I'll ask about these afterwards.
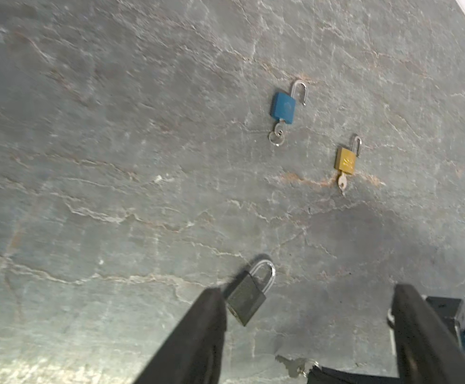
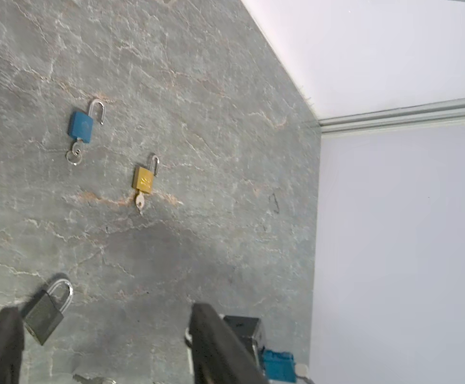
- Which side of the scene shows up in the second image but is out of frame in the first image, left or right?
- Right
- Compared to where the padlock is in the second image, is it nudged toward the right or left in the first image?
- Right
